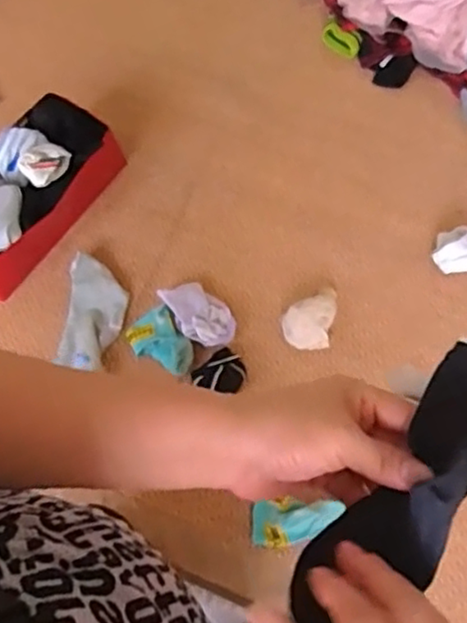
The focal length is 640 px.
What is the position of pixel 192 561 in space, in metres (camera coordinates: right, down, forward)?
(-0.047, 0.299, 0.823)

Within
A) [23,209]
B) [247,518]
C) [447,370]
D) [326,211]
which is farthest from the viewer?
[326,211]

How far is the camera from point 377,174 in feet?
3.305

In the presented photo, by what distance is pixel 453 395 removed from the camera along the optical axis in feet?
1.222

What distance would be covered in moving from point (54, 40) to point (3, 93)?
0.489 ft

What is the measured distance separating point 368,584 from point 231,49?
95.0cm

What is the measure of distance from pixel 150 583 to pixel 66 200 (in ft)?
2.011

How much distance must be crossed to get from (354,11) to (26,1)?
59.6cm

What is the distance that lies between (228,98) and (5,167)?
369 millimetres

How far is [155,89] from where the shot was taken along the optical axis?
107.1 cm

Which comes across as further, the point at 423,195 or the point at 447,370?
the point at 423,195

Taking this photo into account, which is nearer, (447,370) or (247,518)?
(447,370)

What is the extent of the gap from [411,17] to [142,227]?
53.4cm

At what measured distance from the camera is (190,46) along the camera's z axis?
109.6 centimetres

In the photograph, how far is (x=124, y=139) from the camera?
1058mm

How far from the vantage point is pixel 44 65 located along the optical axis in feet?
3.610

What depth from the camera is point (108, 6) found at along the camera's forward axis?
1148 millimetres

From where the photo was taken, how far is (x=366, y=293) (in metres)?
0.890

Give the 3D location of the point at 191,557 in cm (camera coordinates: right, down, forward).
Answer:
(-4.8, 29.5, 82.5)

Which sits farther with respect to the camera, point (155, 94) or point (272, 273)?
point (155, 94)

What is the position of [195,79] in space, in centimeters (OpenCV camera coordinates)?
(-6.5, -39.6, 107.1)

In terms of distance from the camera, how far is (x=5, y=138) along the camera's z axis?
91.3cm

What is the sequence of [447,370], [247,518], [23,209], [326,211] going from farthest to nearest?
[326,211]
[23,209]
[247,518]
[447,370]
